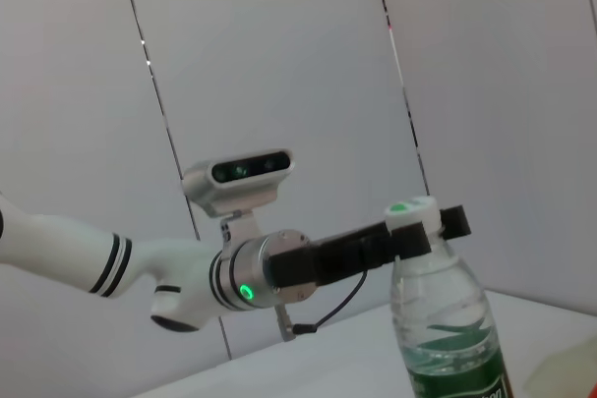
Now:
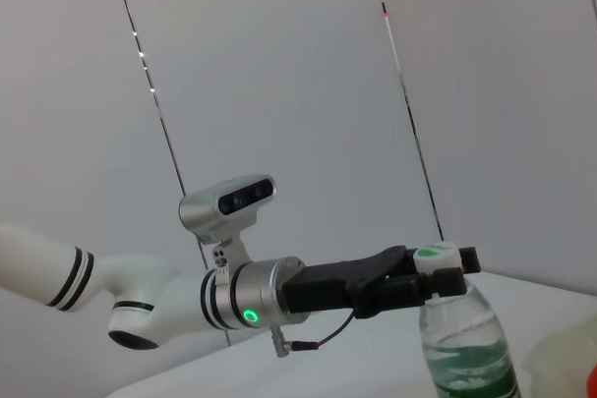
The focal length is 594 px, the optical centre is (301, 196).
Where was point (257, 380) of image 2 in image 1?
[259, 394]
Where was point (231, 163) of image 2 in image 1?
hidden
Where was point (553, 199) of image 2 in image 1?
[555, 221]
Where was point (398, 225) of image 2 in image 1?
hidden
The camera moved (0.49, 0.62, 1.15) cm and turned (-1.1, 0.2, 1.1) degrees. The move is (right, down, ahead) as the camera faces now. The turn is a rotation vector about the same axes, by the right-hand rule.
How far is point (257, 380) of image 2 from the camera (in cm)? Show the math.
Match in image 1: (259, 394)
Lens distortion: small
With the camera's turn undone = (259, 394) rotated by (1.1, -0.2, -1.1) degrees = (261, 382)
Parallax in x = 261 - 257 = 4 px, too small to triangulate
Estimated depth ≈ 77.4 cm
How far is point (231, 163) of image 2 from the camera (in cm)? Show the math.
Match in image 1: hidden, so can't triangulate
Estimated depth ≈ 93.4 cm
